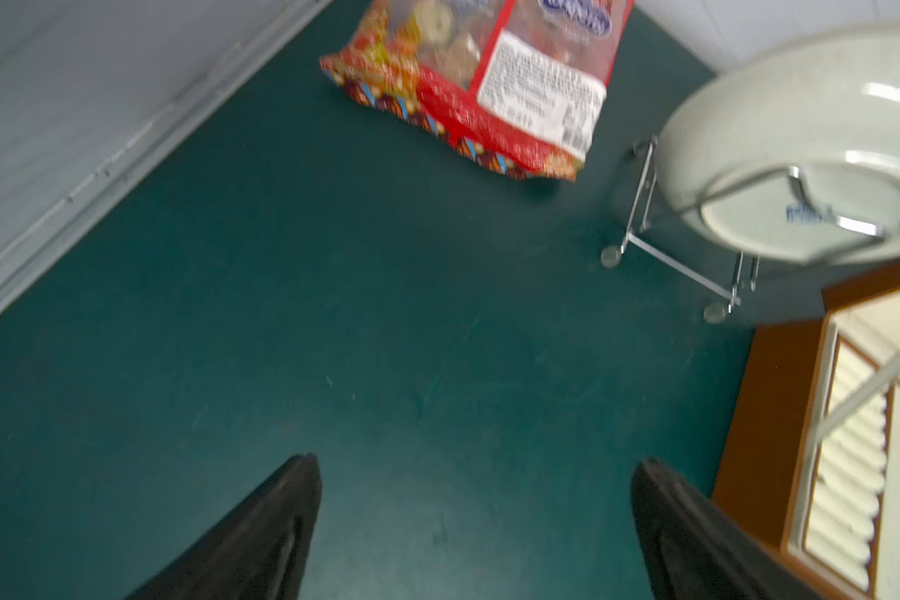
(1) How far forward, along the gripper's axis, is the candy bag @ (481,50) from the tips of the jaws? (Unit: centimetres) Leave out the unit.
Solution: 25.3
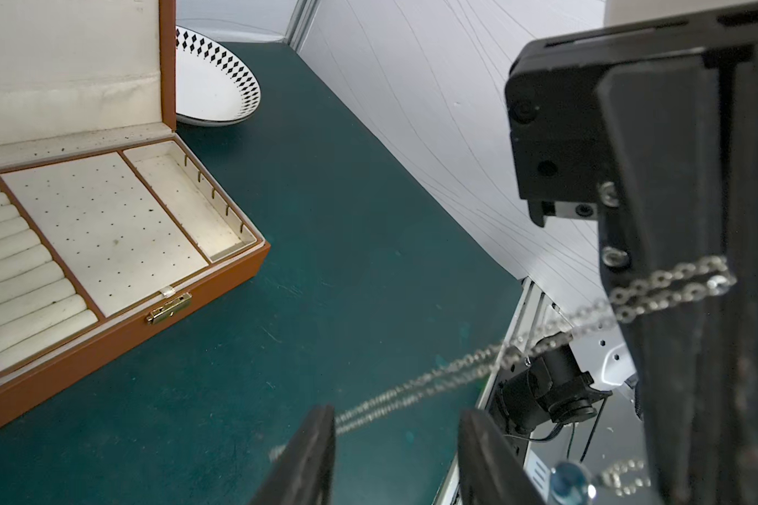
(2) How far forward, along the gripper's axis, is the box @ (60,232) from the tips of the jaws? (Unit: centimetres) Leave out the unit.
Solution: 20.0
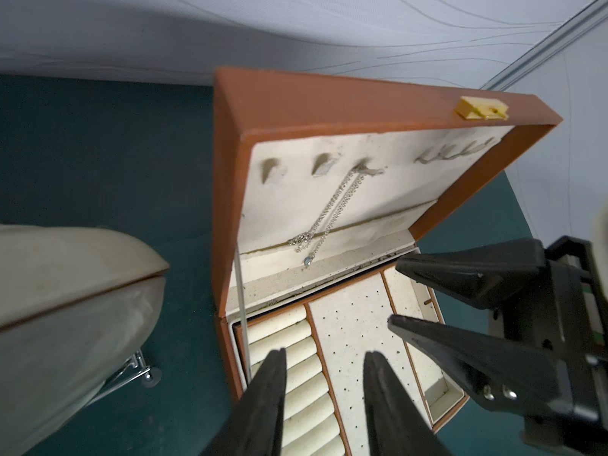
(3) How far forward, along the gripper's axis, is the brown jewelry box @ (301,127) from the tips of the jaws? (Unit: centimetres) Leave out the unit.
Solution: 1.5
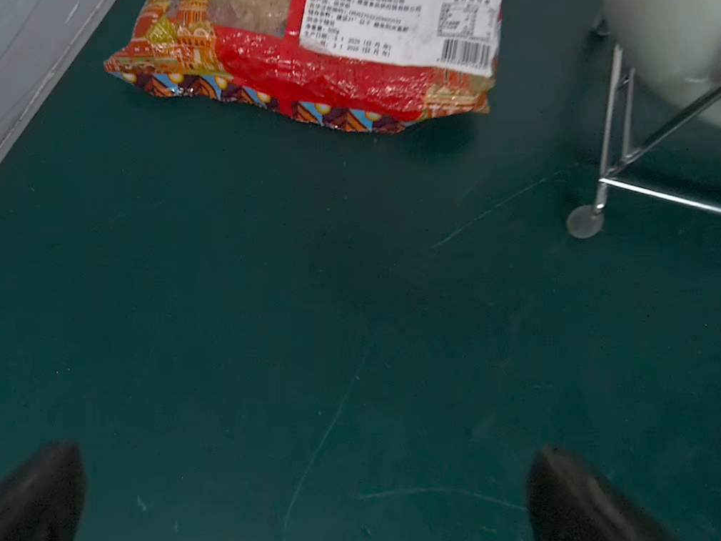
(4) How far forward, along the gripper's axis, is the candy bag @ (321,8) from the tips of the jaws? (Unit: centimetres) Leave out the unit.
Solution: 20.1
